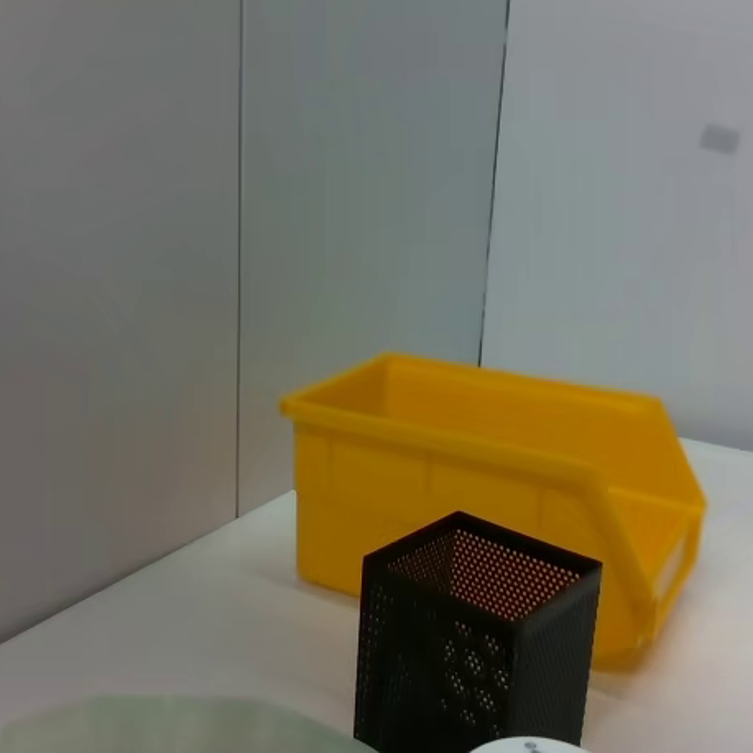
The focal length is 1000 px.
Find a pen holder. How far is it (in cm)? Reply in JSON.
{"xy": [474, 638], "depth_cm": 37.6}
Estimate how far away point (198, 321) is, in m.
0.638
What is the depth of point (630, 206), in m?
0.916
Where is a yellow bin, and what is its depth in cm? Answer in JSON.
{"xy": [490, 457], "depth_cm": 51.9}
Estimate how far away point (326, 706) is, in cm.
50.0
